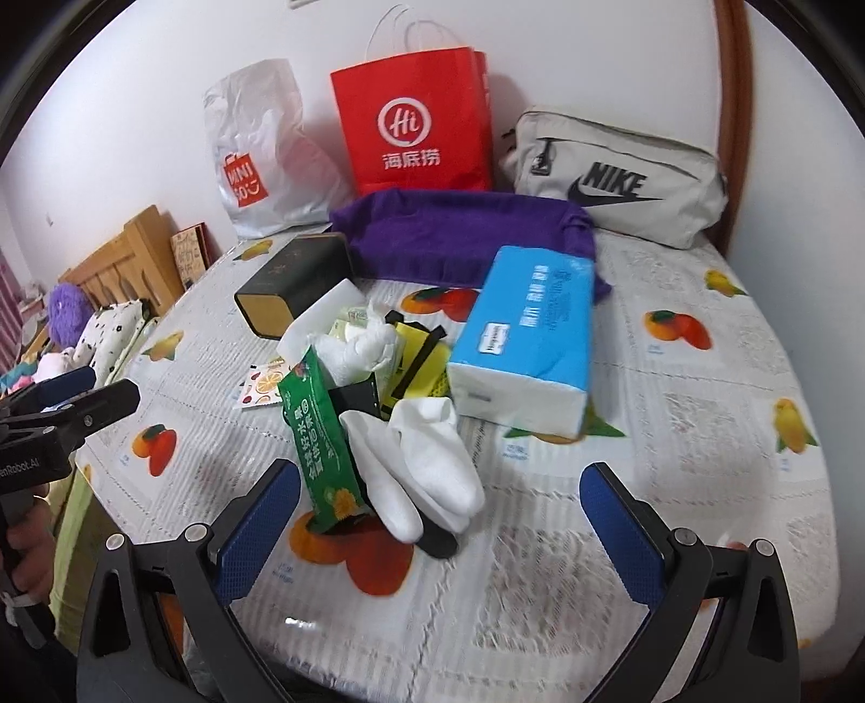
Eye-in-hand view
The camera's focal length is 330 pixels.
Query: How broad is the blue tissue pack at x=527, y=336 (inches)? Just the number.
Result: 3.3
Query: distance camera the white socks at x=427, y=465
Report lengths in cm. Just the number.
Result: 16.7
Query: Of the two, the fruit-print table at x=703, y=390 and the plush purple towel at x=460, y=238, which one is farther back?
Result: plush purple towel
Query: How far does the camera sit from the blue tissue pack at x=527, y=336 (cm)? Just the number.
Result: 20.5
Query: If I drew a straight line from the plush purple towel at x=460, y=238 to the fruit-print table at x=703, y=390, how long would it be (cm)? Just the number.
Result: 34.1
